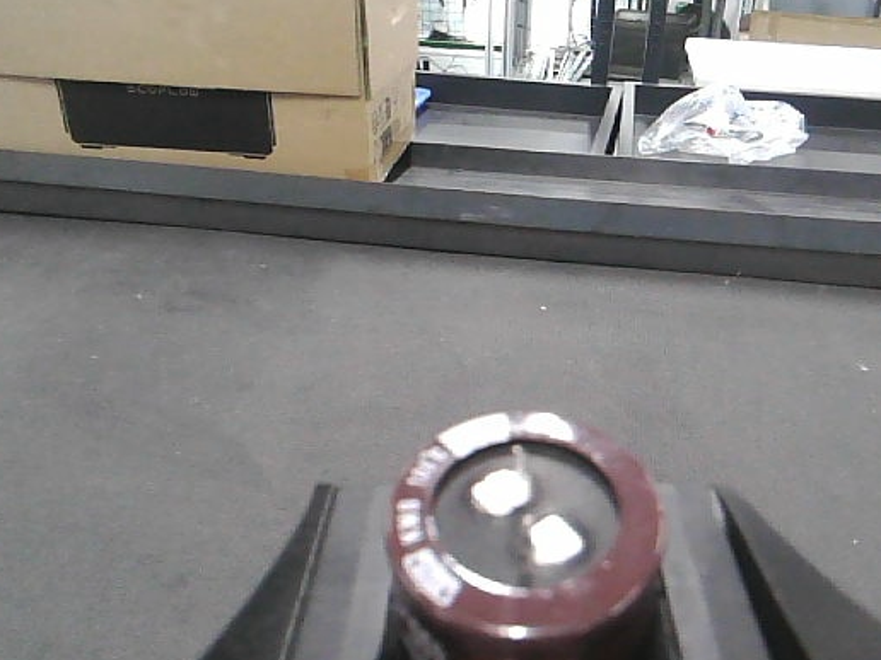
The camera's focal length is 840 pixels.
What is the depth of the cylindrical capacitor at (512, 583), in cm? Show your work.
True size: about 2.7 cm
Endpoints: (395, 583), (658, 583)
Size in the image = 658 - 395 = 263 px
Depth = focal length * true size / size in the image = 840 * 2.7 / 263 = 8.6 cm
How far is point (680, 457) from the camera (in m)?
0.647
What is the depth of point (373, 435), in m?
0.658
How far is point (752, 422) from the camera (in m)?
0.691
